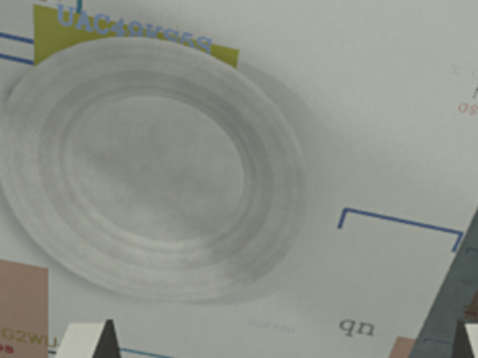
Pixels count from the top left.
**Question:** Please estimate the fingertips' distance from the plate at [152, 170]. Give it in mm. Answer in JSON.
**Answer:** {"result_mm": 259}

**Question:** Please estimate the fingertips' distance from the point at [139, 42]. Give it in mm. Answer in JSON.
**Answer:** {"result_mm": 225}

